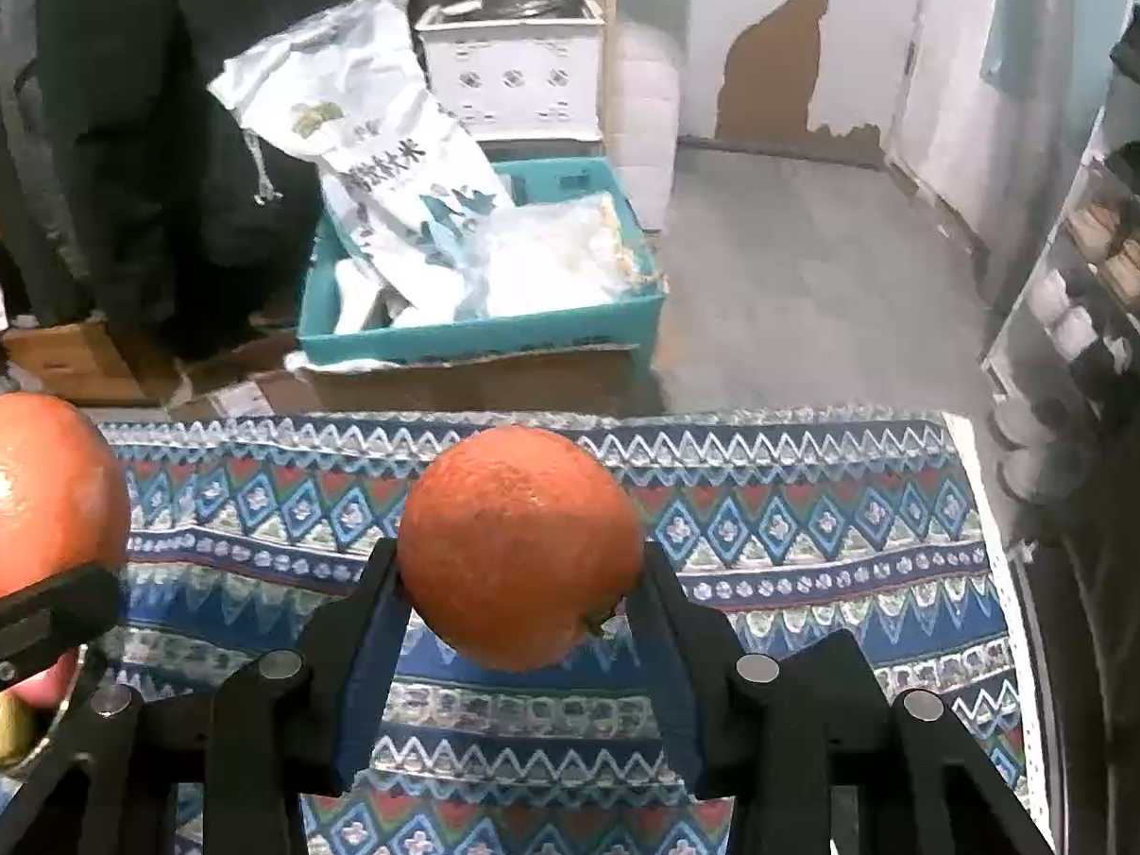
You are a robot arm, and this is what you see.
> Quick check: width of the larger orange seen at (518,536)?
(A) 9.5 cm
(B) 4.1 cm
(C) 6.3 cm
(B) 4.1 cm
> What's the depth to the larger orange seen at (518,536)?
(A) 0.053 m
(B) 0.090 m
(B) 0.090 m
